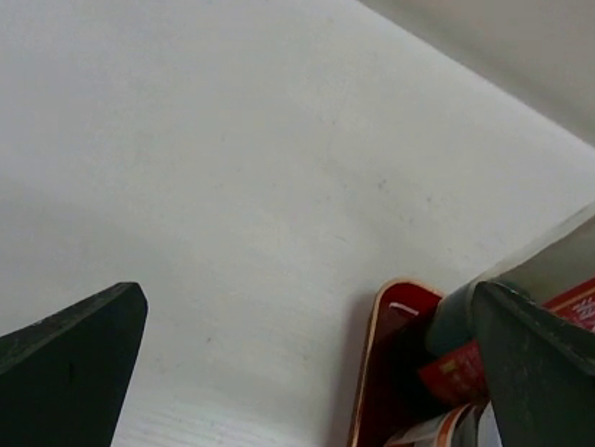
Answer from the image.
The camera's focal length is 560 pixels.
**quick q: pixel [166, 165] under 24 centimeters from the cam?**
no

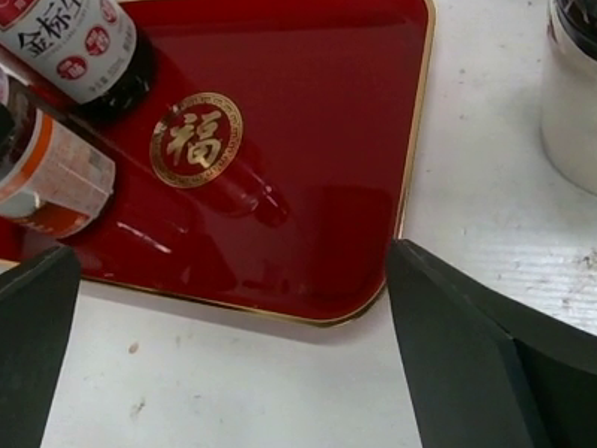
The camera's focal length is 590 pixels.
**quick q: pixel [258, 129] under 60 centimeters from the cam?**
yes

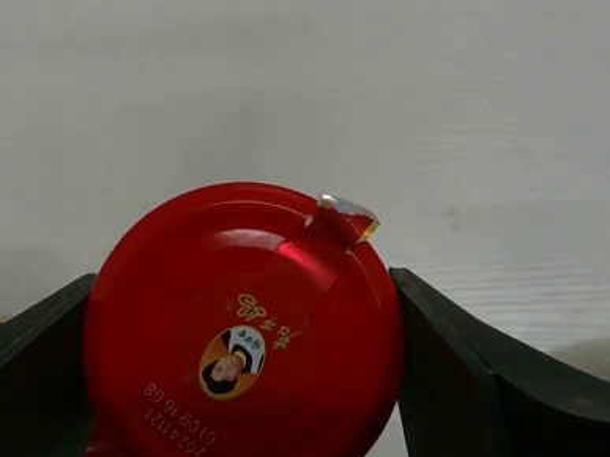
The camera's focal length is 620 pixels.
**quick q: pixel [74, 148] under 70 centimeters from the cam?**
yes

